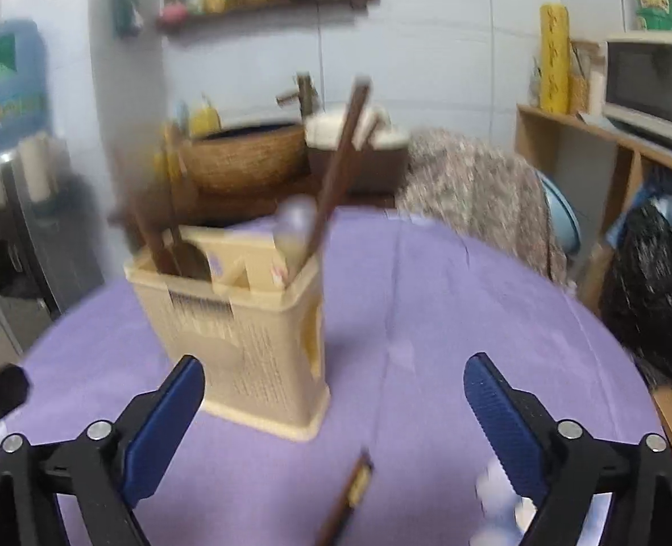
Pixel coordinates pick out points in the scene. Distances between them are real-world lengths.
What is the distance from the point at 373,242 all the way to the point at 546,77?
2.761 feet

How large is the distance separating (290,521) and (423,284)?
33.1 centimetres

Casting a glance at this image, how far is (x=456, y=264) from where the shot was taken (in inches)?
19.16

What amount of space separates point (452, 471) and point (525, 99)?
1.241m

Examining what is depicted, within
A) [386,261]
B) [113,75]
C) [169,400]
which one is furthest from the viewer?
[113,75]

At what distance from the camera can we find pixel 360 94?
191mm

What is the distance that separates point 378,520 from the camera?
0.688 ft

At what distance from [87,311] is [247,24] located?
1.039 metres

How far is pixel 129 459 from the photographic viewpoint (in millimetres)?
62

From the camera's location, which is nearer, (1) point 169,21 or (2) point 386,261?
(2) point 386,261

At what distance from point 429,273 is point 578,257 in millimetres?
864

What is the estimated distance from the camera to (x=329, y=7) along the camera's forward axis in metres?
0.905

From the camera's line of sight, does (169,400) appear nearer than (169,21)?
Yes

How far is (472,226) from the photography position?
0.745 m

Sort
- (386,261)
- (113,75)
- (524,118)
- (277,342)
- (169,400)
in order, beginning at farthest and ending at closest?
(524,118)
(113,75)
(386,261)
(277,342)
(169,400)

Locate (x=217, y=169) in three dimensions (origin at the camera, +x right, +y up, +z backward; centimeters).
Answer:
(-28.9, 25.0, -79.3)

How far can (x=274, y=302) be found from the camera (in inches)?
7.61

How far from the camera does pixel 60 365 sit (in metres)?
0.336

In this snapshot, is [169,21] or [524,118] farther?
[524,118]

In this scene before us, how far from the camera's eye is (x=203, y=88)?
1.061m

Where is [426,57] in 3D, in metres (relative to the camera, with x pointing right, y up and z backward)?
(0.302, 0.714, -0.977)

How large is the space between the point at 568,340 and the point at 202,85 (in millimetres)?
1278

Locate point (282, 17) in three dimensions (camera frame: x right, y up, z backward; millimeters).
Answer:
(-179, 847, -928)
